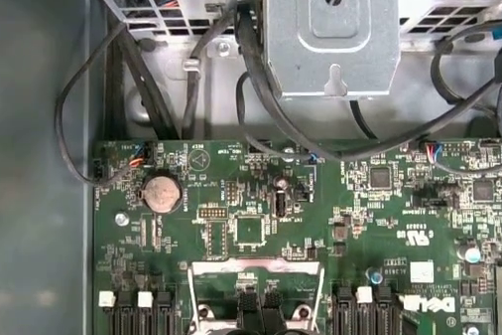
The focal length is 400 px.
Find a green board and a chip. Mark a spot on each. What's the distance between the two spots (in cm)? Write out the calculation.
Green board: pixel (390, 215), depth: about 22.0 cm
Chip: pixel (379, 175), depth: about 22.1 cm
Difference in the image plane: about 2.3 cm
Depth difference = 22.1 - 22.0 = 0.1 cm
Total distance = sqrt(difference in the image plane^2 + depth difference^2) = sqrt(2.3^2 + 0.1^2) = 2.3 cm
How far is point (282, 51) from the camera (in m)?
0.143
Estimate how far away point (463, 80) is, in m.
0.236
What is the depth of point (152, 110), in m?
0.233
